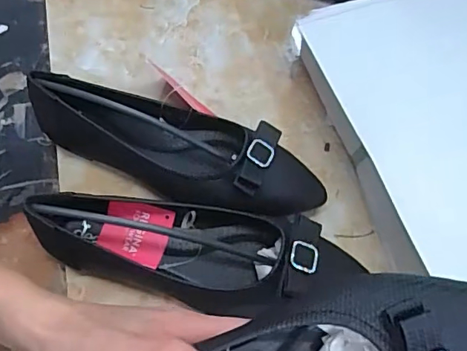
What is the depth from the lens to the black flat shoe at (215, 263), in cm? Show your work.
Edges: (36, 237), (365, 272)
True span across the view ≈ 25.5 cm
Span in the image = √((365 − 36)² + (272 − 237)²) = 331 px
Focal length ≈ 490 px
Distance from the camera = focal length × true span ÷ span in the image = 490 × 25.5 ÷ 331 = 37.7 cm
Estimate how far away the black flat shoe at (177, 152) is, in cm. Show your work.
Edges: (35, 118), (325, 186)
True span across the view ≈ 25.6 cm
Span in the image = √((325 − 35)² + (186 − 118)²) = 298 px
Distance from the camera = focal length × true span ÷ span in the image = 490 × 25.6 ÷ 298 = 42.1 cm
